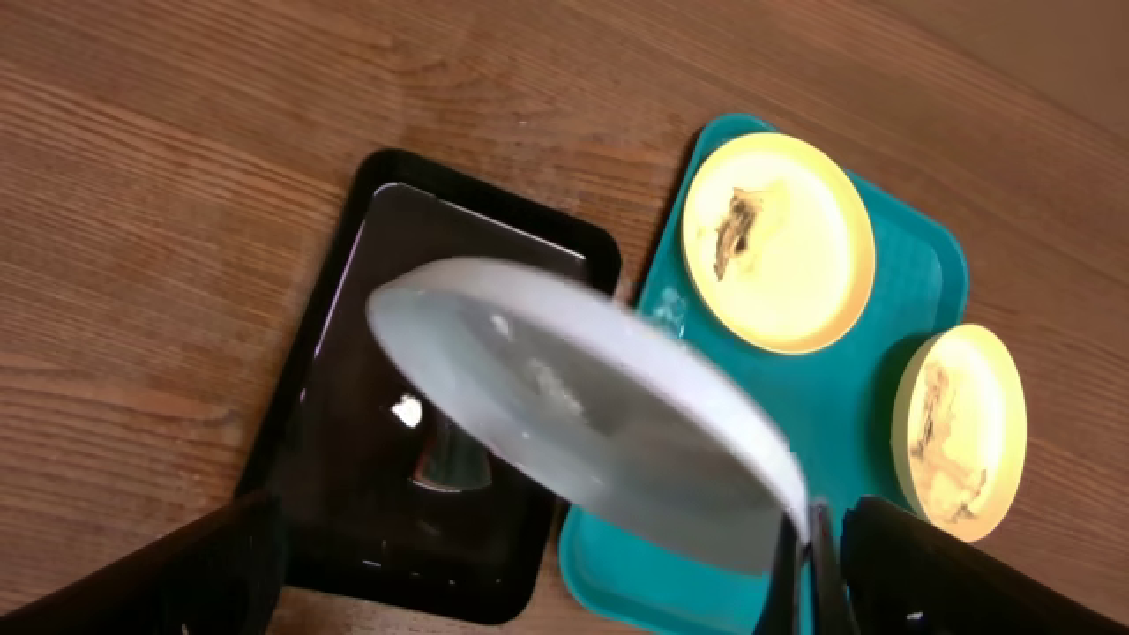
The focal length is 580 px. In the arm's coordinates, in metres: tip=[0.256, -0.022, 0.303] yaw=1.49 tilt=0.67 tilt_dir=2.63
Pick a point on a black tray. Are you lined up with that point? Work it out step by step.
Black tray: pixel (336, 440)
Going straight down, the gripper lands at: (419, 428)
Error right in the image ≈ -0.053 m
Error up in the image ≈ -0.008 m
Image right, in the arm's axes = (cos(yaw), sin(yaw)) = (cos(1.49), sin(1.49)) = (0.081, 0.997)
Image up, in the arm's axes = (-sin(yaw), cos(yaw)) = (-0.997, 0.081)
Move = error right × image right + error up × image up = -0.053 × (0.081, 0.997) + (-0.008) × (-0.997, 0.081) = (0.004, -0.053) m
Target = tip + move = (0.256, -0.022) + (0.004, -0.053) = (0.260, -0.075) m
Length of the move = √(0.004² + (-0.053)²) = 0.053 m
Lined up (within 0.02 m)? 0.053 ≥ 0.02, so no
